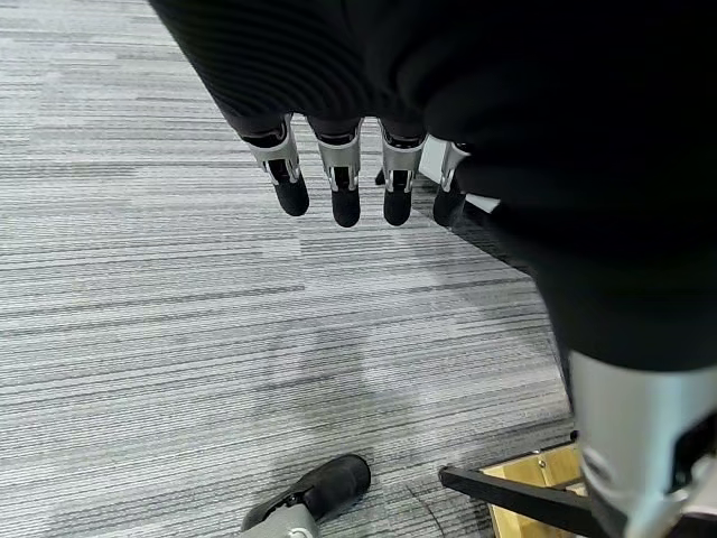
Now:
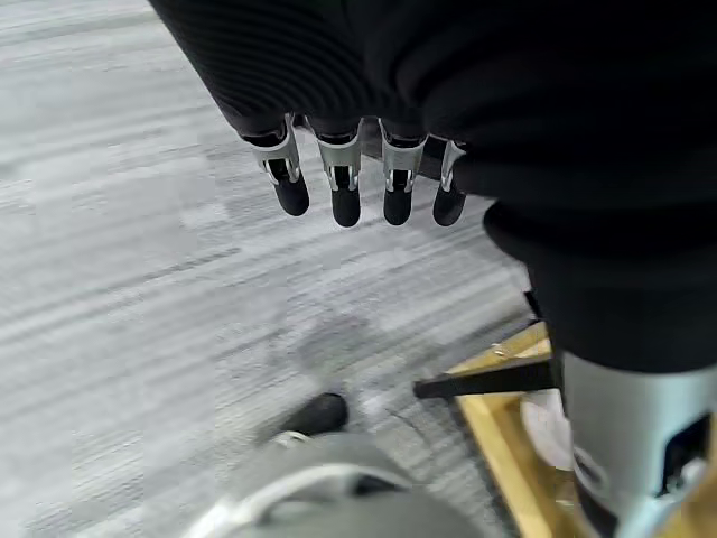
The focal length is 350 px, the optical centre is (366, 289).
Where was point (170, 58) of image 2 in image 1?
hidden
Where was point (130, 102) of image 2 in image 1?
hidden
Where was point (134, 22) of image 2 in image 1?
hidden
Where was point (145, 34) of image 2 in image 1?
hidden
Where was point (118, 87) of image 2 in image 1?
hidden
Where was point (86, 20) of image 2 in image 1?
hidden
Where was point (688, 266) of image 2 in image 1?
on the gripper
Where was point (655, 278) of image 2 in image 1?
on the gripper
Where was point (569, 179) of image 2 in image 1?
on the gripper
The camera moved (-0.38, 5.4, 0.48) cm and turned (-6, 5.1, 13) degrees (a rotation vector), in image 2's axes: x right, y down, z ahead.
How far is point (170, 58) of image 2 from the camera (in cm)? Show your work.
Match in image 1: hidden, so can't triangulate
Depth ≈ 70.7 cm
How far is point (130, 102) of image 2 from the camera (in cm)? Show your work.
Match in image 1: hidden, so can't triangulate
Depth ≈ 65.7 cm
